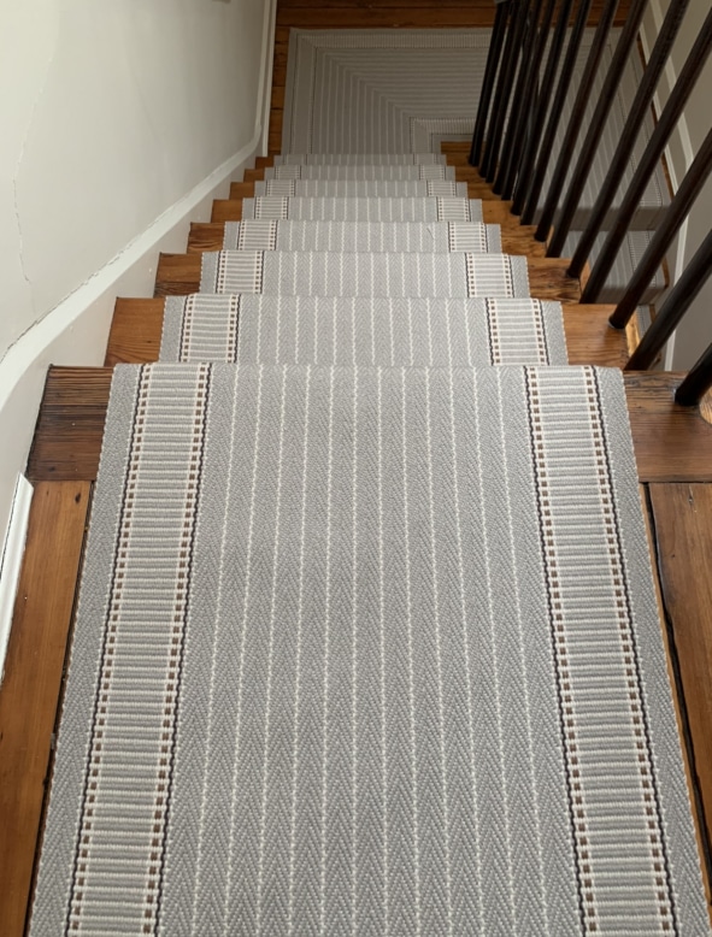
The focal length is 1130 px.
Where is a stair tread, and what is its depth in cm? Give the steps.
Pixel: (148, 330)
Edge pixels: (112, 326), (625, 337)
Span in pixels = sqrt((625 - 112)**2 + (337 - 326)**2) = 513 px
Real span ~ 85.6 cm
Distance = focal length * real span / span in pixels = 1130 * 85.6 / 513 = 188.6 cm
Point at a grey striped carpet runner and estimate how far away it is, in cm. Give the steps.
Pixel: (363, 330)
Edge pixels: (164, 330), (562, 334)
Span in pixels = sqrt((562 - 164)**2 + (334 - 330)**2) = 398 px
Real span ~ 62.9 cm
Distance = focal length * real span / span in pixels = 1130 * 62.9 / 398 = 178.6 cm
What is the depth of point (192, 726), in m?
1.397
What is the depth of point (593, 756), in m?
1.376
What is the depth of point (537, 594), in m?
1.451
